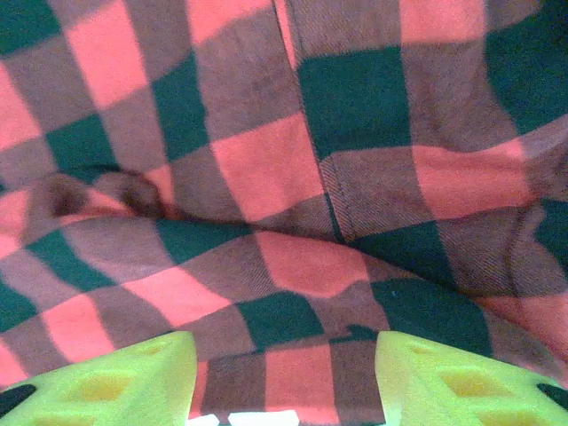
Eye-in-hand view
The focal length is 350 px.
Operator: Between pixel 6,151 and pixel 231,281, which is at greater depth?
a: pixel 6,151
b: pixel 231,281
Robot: a: pixel 6,151
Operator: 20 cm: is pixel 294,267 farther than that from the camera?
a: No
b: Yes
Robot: a: No
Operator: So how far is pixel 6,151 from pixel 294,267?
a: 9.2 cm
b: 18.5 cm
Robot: b: 18.5 cm
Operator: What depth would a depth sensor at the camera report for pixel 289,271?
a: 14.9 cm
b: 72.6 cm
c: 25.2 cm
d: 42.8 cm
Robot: a: 14.9 cm
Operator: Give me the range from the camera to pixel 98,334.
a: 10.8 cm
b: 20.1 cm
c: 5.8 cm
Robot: b: 20.1 cm
